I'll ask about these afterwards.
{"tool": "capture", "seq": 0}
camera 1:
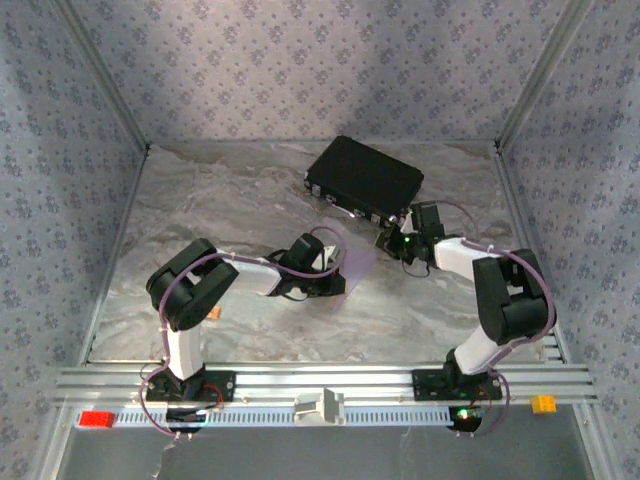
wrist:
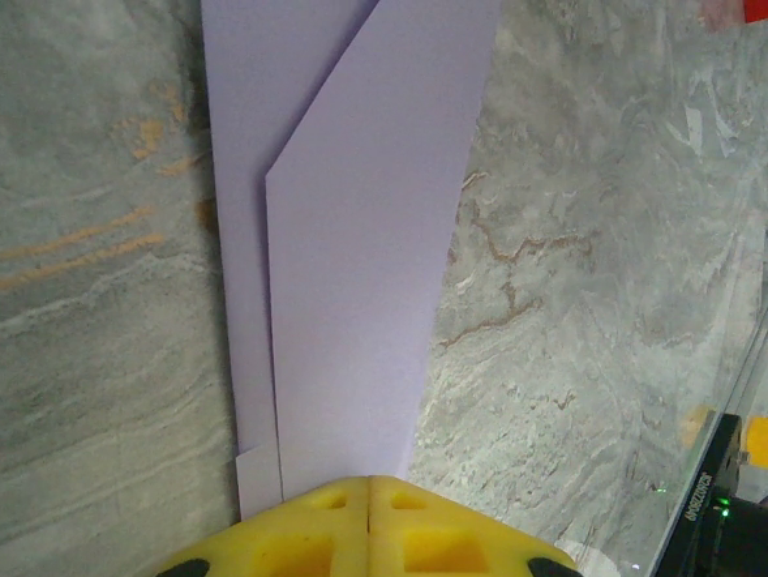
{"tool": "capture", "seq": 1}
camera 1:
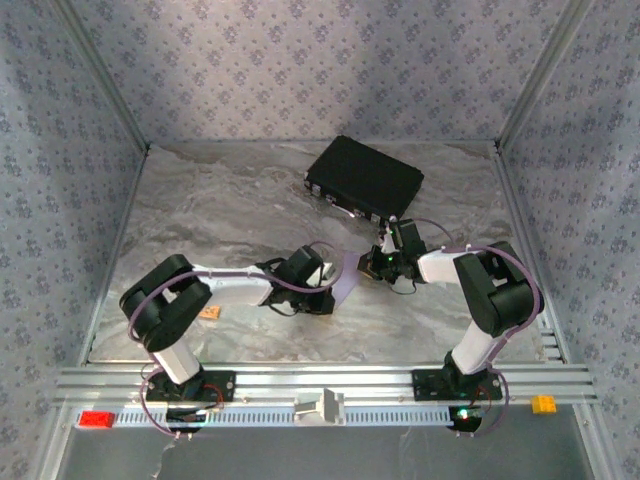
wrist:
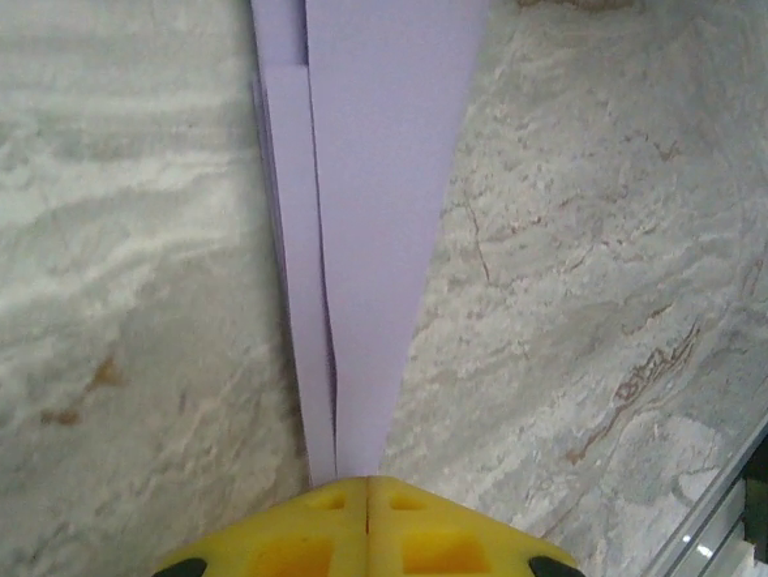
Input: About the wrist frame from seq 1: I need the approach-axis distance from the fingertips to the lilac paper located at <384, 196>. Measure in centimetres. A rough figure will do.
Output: About 2 centimeters.
